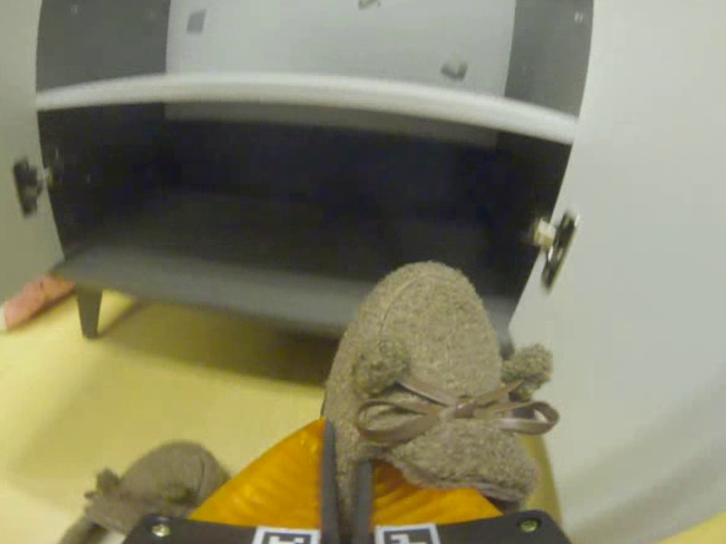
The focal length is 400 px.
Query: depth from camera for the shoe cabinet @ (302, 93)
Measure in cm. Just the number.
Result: 23.1
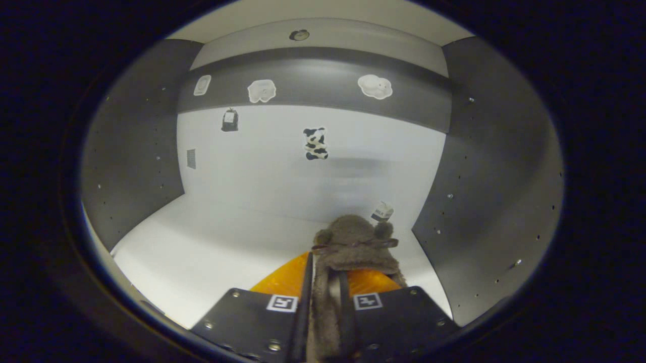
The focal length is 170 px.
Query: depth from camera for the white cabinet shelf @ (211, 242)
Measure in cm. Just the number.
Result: 18.6
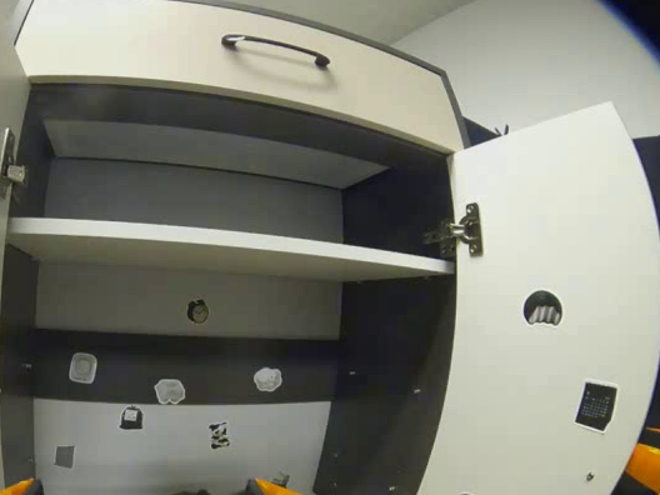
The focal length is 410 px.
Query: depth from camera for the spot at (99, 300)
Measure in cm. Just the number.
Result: 45.8
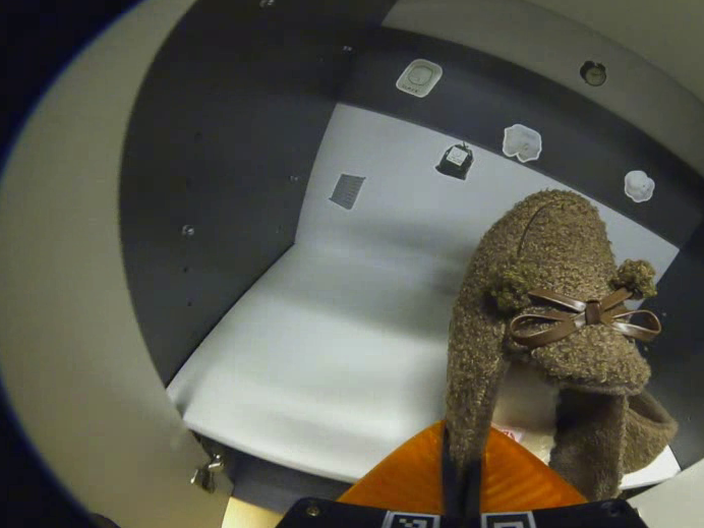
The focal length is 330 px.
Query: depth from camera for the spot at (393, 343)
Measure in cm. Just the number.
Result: 28.4
